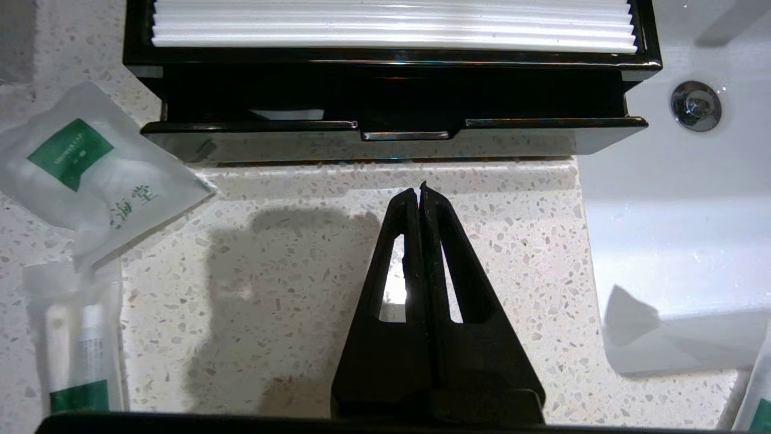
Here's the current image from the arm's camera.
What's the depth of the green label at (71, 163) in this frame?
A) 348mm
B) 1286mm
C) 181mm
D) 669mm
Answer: C)
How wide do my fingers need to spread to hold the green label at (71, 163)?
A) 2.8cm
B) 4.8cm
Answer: A)
